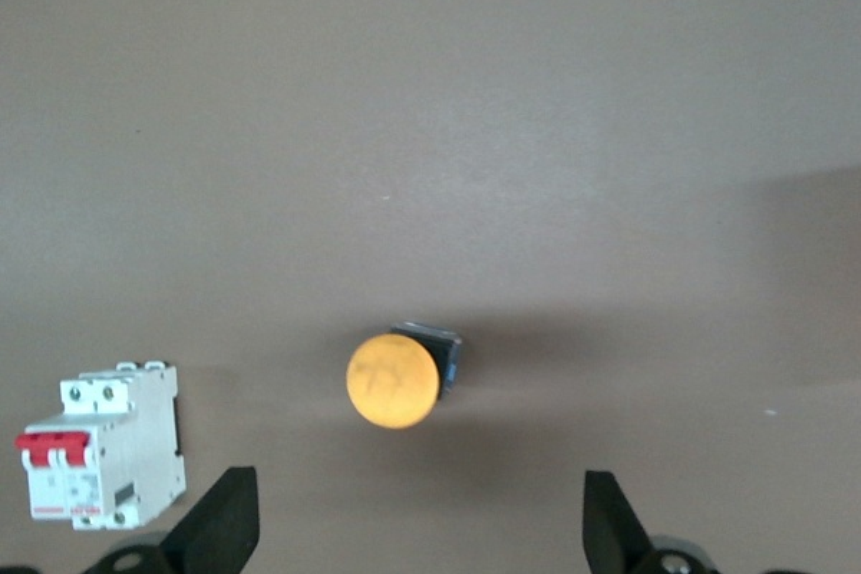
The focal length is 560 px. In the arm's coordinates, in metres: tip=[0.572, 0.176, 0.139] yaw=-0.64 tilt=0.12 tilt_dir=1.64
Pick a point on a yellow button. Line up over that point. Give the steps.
Yellow button: at (393, 380)
Where the gripper would land: (461, 384)
Gap right in the picture ≈ -0.022 m
Gap up in the picture ≈ 0.019 m
Picture right, in the arm's axes = (cos(yaw), sin(yaw)) = (cos(-0.64), sin(-0.64)) = (0.802, -0.597)
Picture up, in the arm's axes = (-sin(yaw), cos(yaw)) = (0.597, 0.802)
Move = gap right × picture right + gap up × picture up = -0.022 × (0.802, -0.597) + 0.019 × (0.597, 0.802) = (-0.006, 0.028) m
New position = tip + move = (0.572, 0.176) + (-0.006, 0.028) = (0.566, 0.204) m
Distance to move = √((-0.006)² + 0.028²) = 0.029 m
Lined up before the move (within 0.02 m)? 0.029 ≥ 0.02, so no
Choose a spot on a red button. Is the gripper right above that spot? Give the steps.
Red button: at (36, 442)
Where the gripper would land: (461, 384)
Gap right in the picture ≈ -0.191 m
Gap up in the picture ≈ -0.014 m
Picture right, in the arm's axes = (cos(yaw), sin(yaw)) = (cos(-0.64), sin(-0.64)) = (0.802, -0.597)
Picture up, in the arm's axes = (-sin(yaw), cos(yaw)) = (0.597, 0.802)
Move = gap right × picture right + gap up × picture up = -0.191 × (0.802, -0.597) + (-0.014) × (0.597, 0.802) = (-0.162, 0.103) m
New position = tip + move = (0.572, 0.176) + (-0.162, 0.103) = (0.410, 0.279) m
Distance to move = √((-0.162)² + 0.103²) = 0.192 m
Lined up (within 0.02 m)? 0.192 ≥ 0.02, so no
